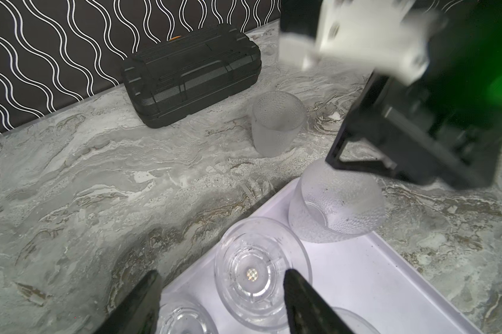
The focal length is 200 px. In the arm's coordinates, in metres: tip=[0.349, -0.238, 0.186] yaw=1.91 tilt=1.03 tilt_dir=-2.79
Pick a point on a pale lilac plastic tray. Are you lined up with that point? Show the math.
Pale lilac plastic tray: pixel (365, 280)
Spot straight below the gripper: (226, 293)
Error right in the image ≈ 0.168 m
Error up in the image ≈ 0.013 m
Image right, in the arm's axes = (cos(yaw), sin(yaw)) = (cos(1.91), sin(1.91)) = (-0.333, 0.943)
Image up, in the arm's axes = (-sin(yaw), cos(yaw)) = (-0.943, -0.333)
Move = error right × image right + error up × image up = 0.168 × (-0.333, 0.943) + 0.013 × (-0.943, -0.333) = (-0.068, 0.154) m
New position = tip + move = (0.349, -0.238) + (-0.068, 0.154) = (0.281, -0.084) m
Distance to move = √((-0.068)² + 0.154²) = 0.168 m
Lined up (within 0.02 m)? 0.168 ≥ 0.02, so no
